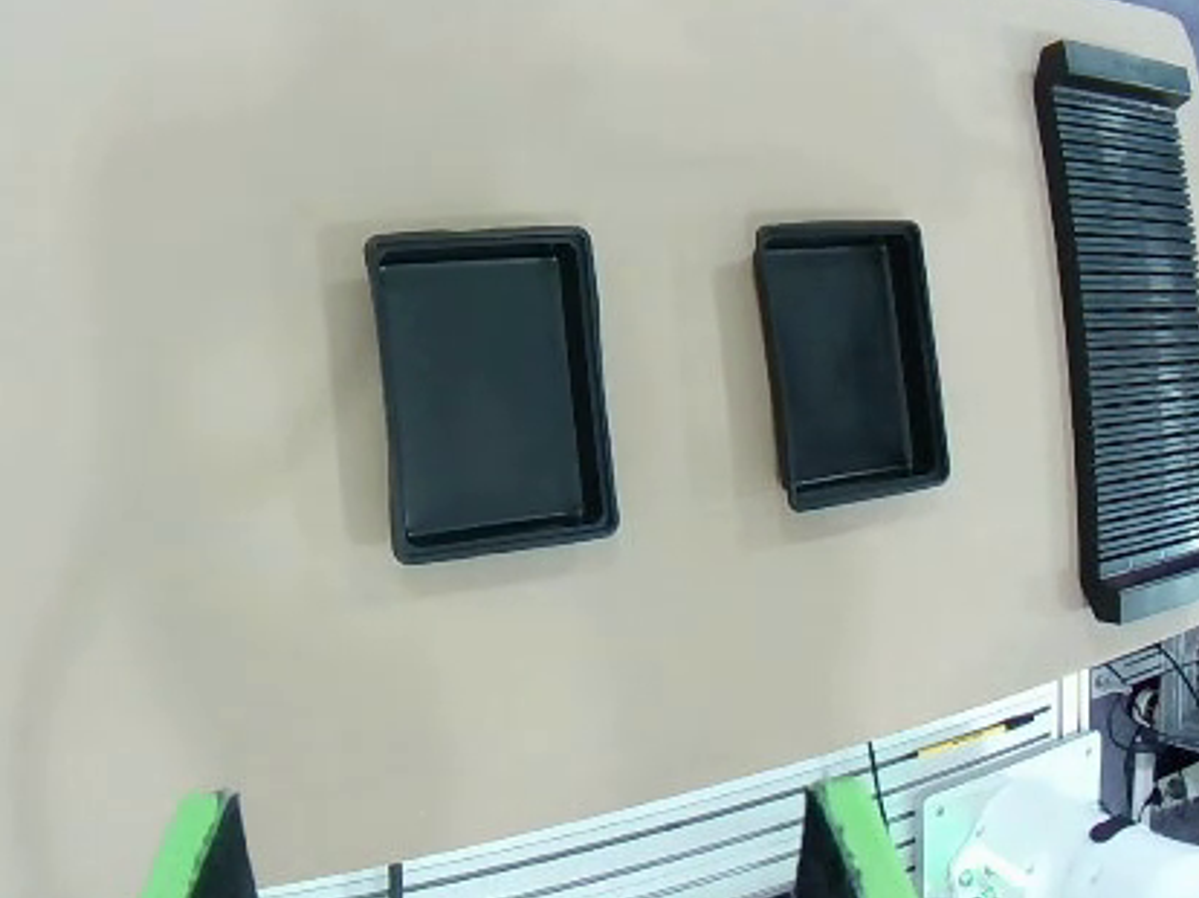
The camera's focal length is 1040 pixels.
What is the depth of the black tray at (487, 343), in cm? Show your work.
Actual span ~ 18.8 cm
Edge pixels: (477, 233), (506, 547)
Span in pixels = sqrt((506 - 477)**2 + (547 - 233)**2) = 315 px
Depth = focal length * actual span / span in pixels = 1040 * 18.8 / 315 = 62.1 cm
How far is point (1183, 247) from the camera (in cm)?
79.3
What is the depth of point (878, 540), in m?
0.725
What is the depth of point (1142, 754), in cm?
195.6
